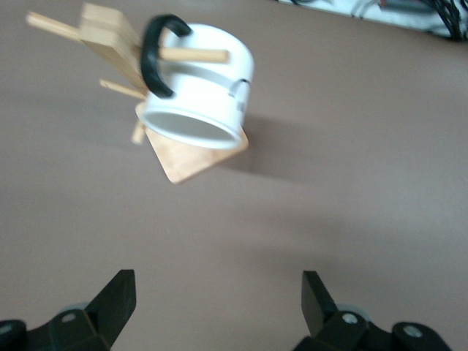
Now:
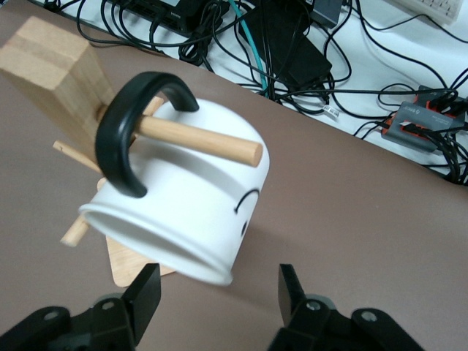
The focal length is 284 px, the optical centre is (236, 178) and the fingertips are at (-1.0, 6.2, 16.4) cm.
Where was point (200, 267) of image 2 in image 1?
[221, 140]
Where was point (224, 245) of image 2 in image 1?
[230, 118]
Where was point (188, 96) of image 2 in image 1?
[183, 27]
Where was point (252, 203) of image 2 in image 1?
[244, 90]
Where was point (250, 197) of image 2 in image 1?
[240, 87]
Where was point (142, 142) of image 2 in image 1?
[163, 64]
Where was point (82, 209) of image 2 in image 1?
[141, 114]
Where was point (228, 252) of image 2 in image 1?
[234, 122]
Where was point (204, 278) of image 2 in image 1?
[225, 147]
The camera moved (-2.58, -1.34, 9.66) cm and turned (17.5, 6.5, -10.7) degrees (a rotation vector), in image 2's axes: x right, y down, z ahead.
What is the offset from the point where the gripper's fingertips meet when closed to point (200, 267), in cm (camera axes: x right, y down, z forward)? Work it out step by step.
Same point in image 1: (221, 140)
Lens distortion: small
With the camera's turn undone = (221, 140) rotated by (-17.5, -6.5, 10.7) degrees = (187, 222)
Parallax in y = 222 - 267 = -45 px
Pixels from centre = 222 - 178 = 44 px
Depth = (focal length * move down - pixels from centre * move ahead) / parallax = (284 * (-1.34) - 44 * 9.66) / (-45) = (-380.56 - 425.04) / (-45) = -805.6 / (-45) = 17.9 cm
Right of the camera = (x - centre x) * depth / focal length = (200 - 236) * 17.9 / 284 = -2.3 cm
Down from the camera = (y - centre y) * depth / focal length = (267 - 178) * 17.9 / 284 = 5.6 cm
Offset = (right, down, depth) - fingertips = (-2.3, 5.6, 17.9) - (-1.0, 6.2, 16.4) = (-1.3, -0.6, 1.5) cm
Between the fingers? no
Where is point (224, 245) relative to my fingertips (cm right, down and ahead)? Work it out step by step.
Same point in image 1: (230, 118)
Lens distortion: small
With the camera's turn undone = (230, 118) rotated by (-17.5, -6.5, 10.7) degrees = (201, 202)
Parallax in y = 202 - 245 = -43 px
Pixels from centre = 202 - 178 = 24 px
Depth = (focal length * move down - pixels from centre * move ahead) / parallax = (284 * (-1.34) - 24 * 9.66) / (-43) = (-380.56 - 231.84) / (-43) = -612.4 / (-43) = 14.2 cm
Right of the camera = (x - centre x) * depth / focal length = (224 - 236) * 14.2 / 284 = -0.6 cm
Down from the camera = (y - centre y) * depth / focal length = (245 - 178) * 14.2 / 284 = 3.4 cm
Offset = (right, down, depth) - fingertips = (-0.6, 3.4, 14.2) - (-1.0, 6.2, 16.4) = (0.4, -2.8, -2.2) cm
Between the fingers? no
